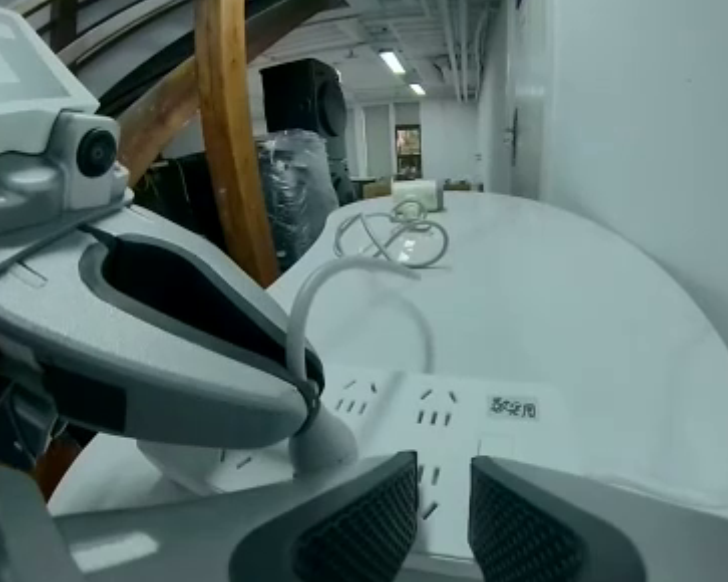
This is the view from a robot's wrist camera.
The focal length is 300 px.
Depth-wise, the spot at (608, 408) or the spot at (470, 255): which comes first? The spot at (608, 408).
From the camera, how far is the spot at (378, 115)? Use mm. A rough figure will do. 3948 millimetres.
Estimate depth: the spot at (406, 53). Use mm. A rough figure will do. 3428 millimetres.
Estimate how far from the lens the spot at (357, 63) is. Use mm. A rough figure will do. 3722 millimetres.
